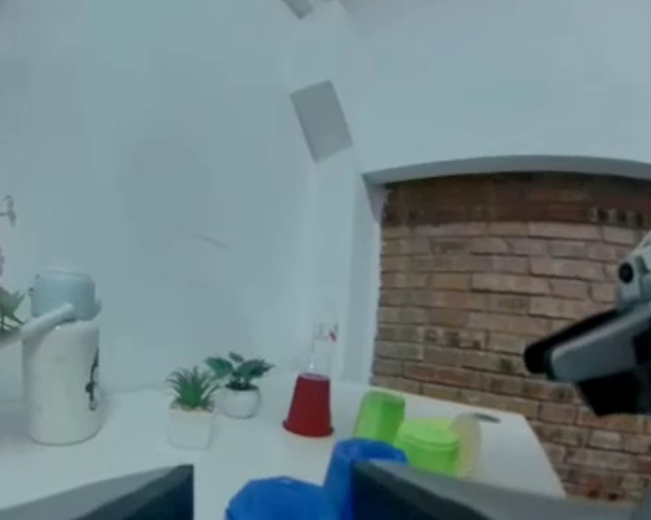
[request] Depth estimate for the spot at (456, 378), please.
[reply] Around 75.7 centimetres.
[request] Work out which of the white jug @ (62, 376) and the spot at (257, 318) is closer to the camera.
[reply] The white jug @ (62, 376) is in front.
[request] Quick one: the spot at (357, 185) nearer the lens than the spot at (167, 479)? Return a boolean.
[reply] False
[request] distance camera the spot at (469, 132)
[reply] Close to 78.3 centimetres.
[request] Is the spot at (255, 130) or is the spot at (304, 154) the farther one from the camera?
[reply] The spot at (304, 154) is further away.
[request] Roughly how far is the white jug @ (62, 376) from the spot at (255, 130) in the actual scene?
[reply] Straight line: 69.9 centimetres.
